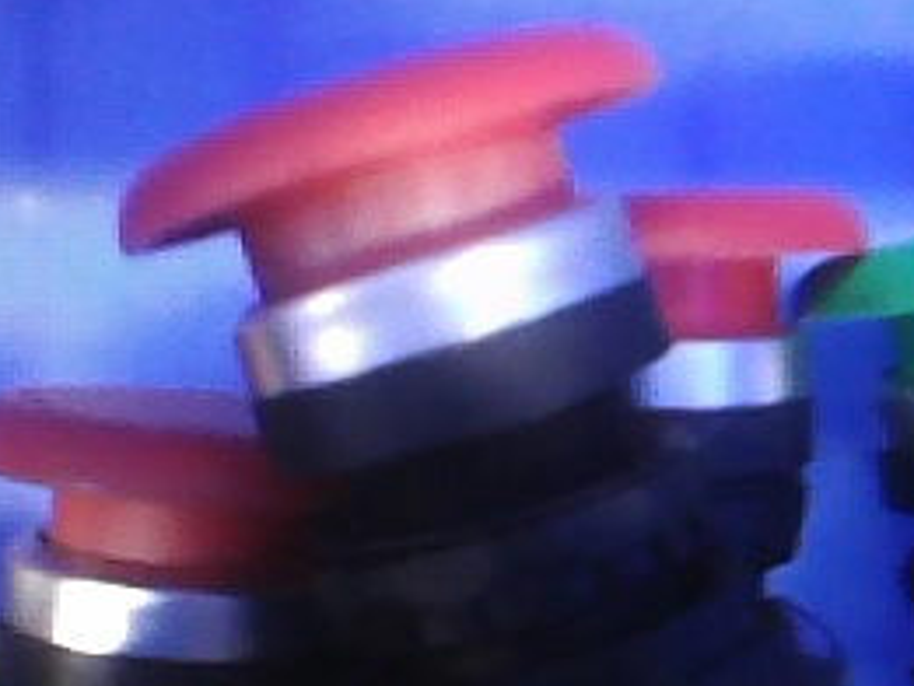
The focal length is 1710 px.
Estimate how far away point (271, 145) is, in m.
0.104
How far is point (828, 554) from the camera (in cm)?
16.5
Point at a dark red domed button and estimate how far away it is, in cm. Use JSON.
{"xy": [428, 155], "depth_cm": 10.6}
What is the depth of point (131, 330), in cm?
16.1
